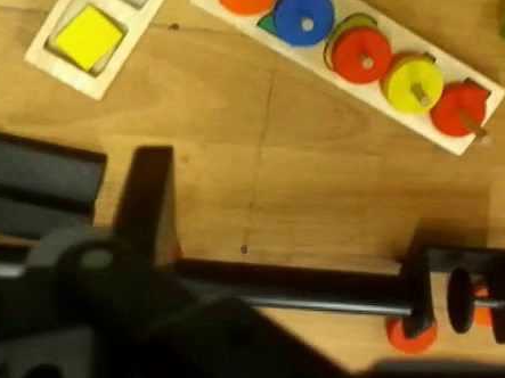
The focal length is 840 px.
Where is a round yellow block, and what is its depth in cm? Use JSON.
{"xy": [415, 77], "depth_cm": 52.5}
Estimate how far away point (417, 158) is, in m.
0.570
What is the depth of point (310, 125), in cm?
55.4
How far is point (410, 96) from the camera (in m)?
0.529
